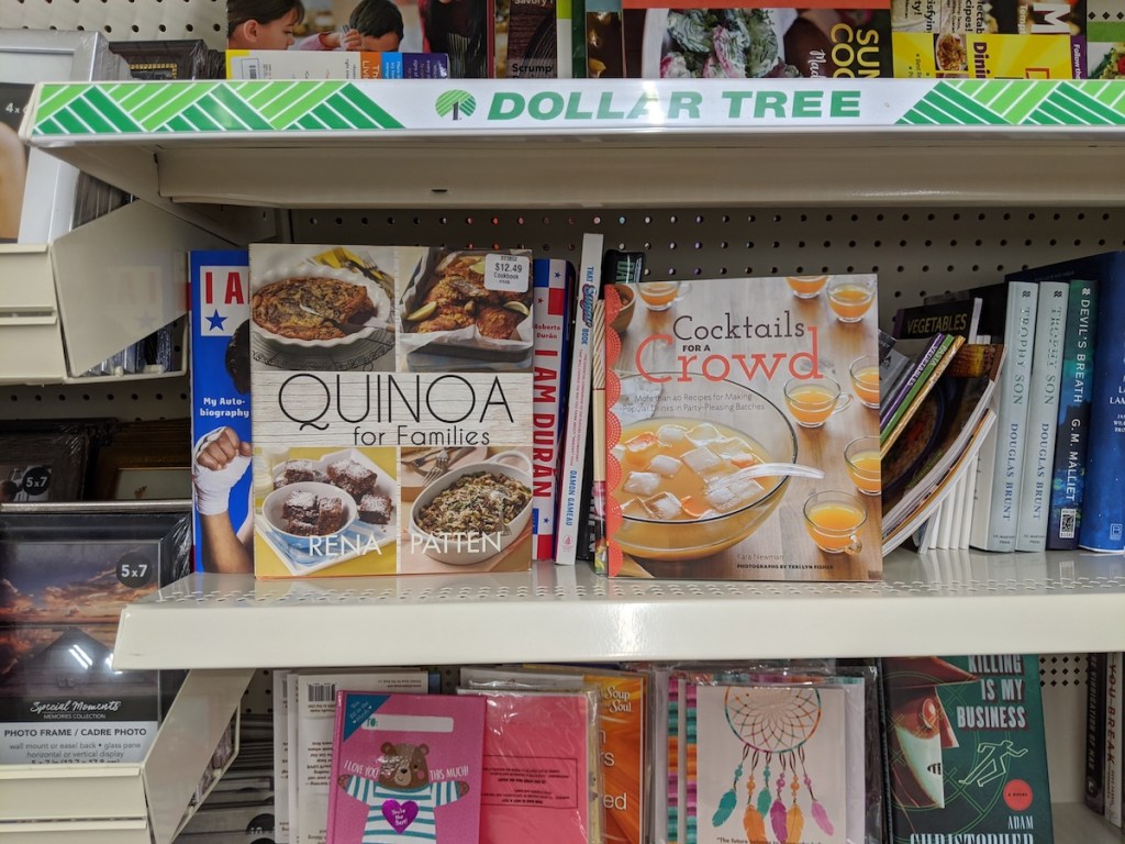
Measured along its longest side, the book spine located at (x=577, y=401) is about 24.0 cm.
The physical length of the blue book located at (x=221, y=410) comes to roughly 22.7 cm.
The true width of the cookbook magazine cover located at (x=389, y=409) is 19.6 cm.
The depth of the blue book located at (x=221, y=410) is 71.8 cm.
The book spine located at (x=577, y=401) lies at roughly 73.0 cm from the camera.
From where the picture was taken, the cookbook magazine cover located at (x=389, y=409) is about 70.1 cm away.
